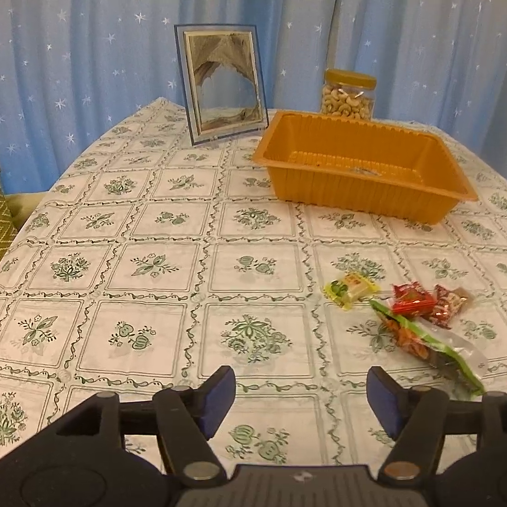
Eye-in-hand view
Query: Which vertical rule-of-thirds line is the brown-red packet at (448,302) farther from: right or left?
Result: Left.
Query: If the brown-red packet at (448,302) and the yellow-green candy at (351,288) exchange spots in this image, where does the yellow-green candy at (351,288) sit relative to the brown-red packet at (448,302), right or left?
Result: Right.
